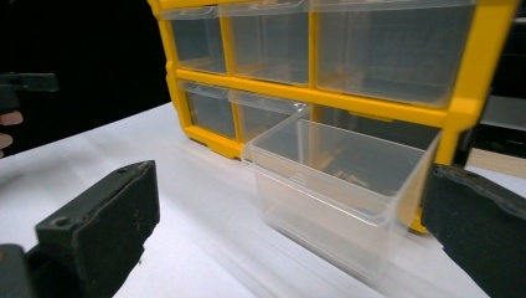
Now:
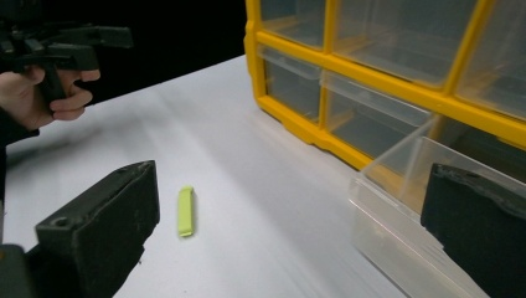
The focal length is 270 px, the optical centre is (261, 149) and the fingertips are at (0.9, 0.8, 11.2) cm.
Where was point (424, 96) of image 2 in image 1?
[298, 92]
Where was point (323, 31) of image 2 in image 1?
[224, 59]
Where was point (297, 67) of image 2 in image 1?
[210, 92]
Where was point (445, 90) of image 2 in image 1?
[310, 85]
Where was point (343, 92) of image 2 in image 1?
[246, 103]
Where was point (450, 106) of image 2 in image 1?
[315, 95]
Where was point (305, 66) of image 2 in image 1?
[216, 89]
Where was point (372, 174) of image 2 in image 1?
[262, 145]
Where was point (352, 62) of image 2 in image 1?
[249, 79]
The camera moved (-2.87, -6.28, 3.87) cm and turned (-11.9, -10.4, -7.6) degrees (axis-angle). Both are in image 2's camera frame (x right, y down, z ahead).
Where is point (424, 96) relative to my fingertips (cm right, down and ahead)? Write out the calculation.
In image 1: (298, 92)
Lens distortion: small
Without the rotation = (298, 92) rotated by (11.9, 10.4, 7.6) degrees = (367, 35)
Disparity in y = 35 - 96 = -61 px
Pixels from centre = 35 - 149 = -114 px
Depth = (focal length * move down - pixels from centre * move ahead) / disparity = (270 * (-6.28) - (-114) * 3.87) / (-61) = (-1695.6 - (-441.18)) / (-61) = -1254.42 / (-61) = 20.6 cm
Right of the camera = (x - centre x) * depth / focal length = (424 - 261) * 20.6 / 270 = 12.4 cm
Down from the camera = (y - centre y) * depth / focal length = (96 - 149) * 20.6 / 270 = -4.0 cm
Offset = (right, down, depth) - fingertips = (12.4, -4.0, 20.6) - (0.9, 0.8, 11.2) = (11.5, -4.8, 9.4) cm
Between the fingers? no
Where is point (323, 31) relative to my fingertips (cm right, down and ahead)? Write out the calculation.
In image 1: (224, 59)
Lens distortion: small
Without the rotation = (224, 59) rotated by (11.9, 10.4, 7.6) degrees = (289, -10)
Disparity in y = -10 - 31 = -41 px
Pixels from centre = -10 - 149 = -159 px
Depth = (focal length * move down - pixels from centre * move ahead) / disparity = (270 * (-6.28) - (-159) * 3.87) / (-41) = (-1695.6 - (-615.33)) / (-41) = -1080.27 / (-41) = 26.3 cm
Right of the camera = (x - centre x) * depth / focal length = (323 - 261) * 26.3 / 270 = 6.0 cm
Down from the camera = (y - centre y) * depth / focal length = (31 - 149) * 26.3 / 270 = -11.5 cm
Offset = (right, down, depth) - fingertips = (6.0, -11.5, 26.3) - (0.9, 0.8, 11.2) = (5.1, -12.3, 15.1) cm
Between the fingers? no
